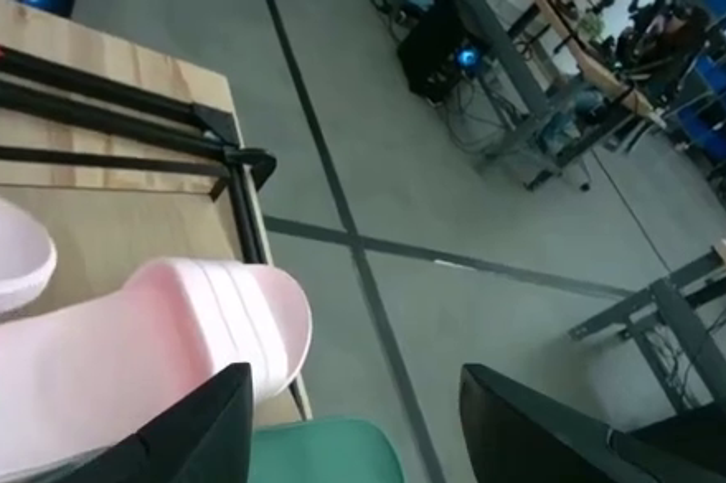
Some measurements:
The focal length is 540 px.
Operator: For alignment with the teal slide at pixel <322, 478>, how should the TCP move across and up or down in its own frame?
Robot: It's 1.0 centimeters to the left and 16.6 centimeters down in the gripper's frame.
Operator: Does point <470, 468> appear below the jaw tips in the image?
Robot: Yes.
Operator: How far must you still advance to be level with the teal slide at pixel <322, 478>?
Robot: It's 17.1 centimeters.
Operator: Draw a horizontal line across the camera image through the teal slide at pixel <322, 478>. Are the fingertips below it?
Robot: No.
